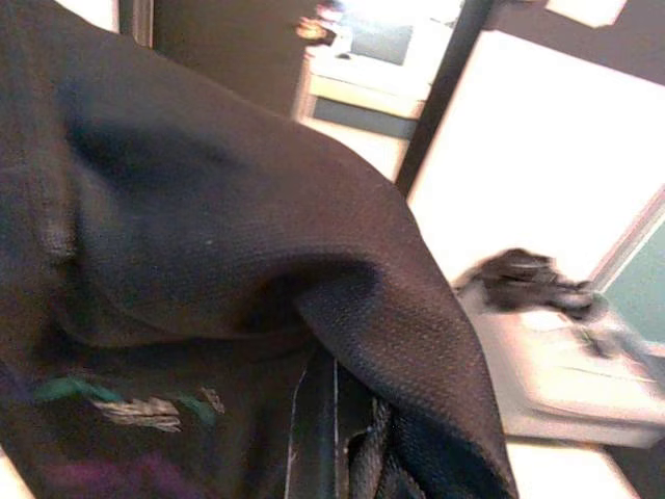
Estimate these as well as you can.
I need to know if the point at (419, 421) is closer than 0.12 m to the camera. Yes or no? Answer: Yes
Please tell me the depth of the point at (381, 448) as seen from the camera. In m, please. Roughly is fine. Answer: 0.07 m
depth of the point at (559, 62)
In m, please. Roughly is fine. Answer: 0.96 m
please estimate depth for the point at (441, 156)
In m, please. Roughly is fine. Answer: 1.06 m
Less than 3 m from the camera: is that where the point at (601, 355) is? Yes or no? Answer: Yes
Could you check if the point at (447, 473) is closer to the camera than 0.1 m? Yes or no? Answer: Yes
